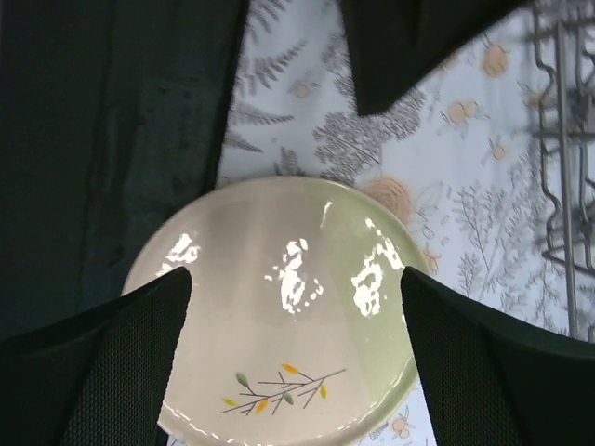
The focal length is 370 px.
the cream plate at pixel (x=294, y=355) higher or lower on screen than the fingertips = lower
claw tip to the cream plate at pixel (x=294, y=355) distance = 13cm
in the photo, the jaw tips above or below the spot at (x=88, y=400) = above
